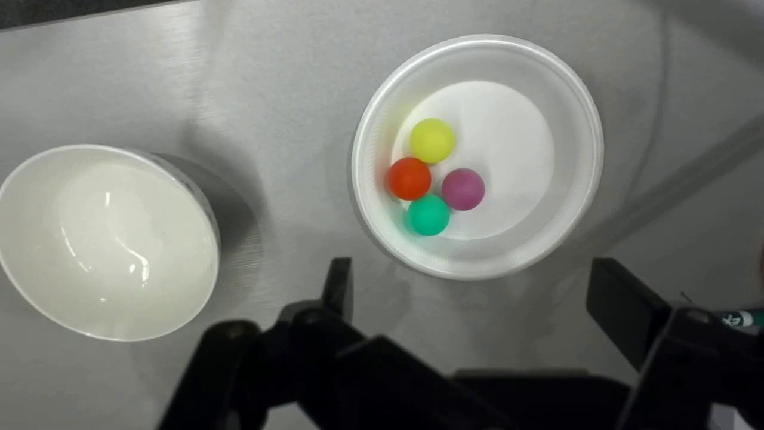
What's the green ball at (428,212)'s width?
roughly 0.04 m

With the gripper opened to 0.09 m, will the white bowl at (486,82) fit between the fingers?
No

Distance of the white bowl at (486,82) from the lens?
Approximately 0.39 m.

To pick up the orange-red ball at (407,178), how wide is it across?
Something like 0.04 m.

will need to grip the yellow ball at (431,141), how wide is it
Around 0.04 m, I'd say.

